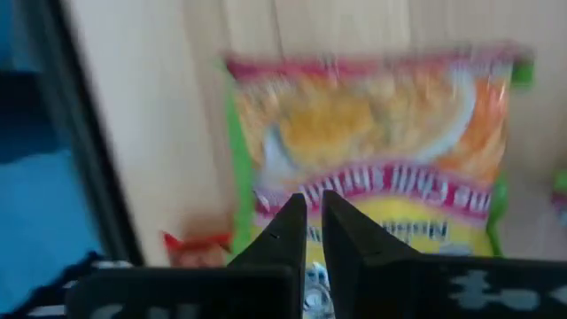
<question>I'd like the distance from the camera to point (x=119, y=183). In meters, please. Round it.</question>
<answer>0.18 m</answer>
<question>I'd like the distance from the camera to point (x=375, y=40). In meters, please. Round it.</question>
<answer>0.14 m</answer>
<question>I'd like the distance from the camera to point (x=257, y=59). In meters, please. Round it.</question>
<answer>0.15 m</answer>
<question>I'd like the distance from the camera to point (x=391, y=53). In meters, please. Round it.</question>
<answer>0.14 m</answer>
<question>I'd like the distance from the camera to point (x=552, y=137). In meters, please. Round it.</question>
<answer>0.14 m</answer>
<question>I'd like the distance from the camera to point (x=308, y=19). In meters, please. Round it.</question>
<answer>0.15 m</answer>
